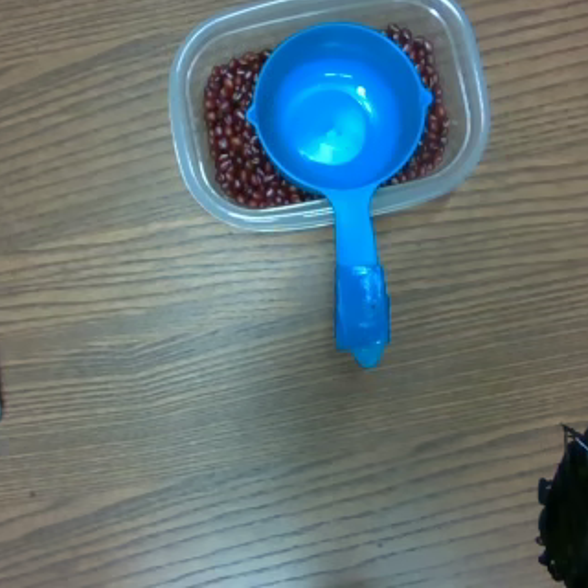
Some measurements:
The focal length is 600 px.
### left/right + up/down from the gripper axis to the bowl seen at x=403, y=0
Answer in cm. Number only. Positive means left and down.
-6.8, -6.3

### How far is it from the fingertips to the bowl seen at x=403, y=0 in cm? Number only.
27.9

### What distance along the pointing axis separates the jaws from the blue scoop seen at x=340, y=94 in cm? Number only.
27.5

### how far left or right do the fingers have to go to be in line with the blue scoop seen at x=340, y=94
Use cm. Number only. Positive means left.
-3.9

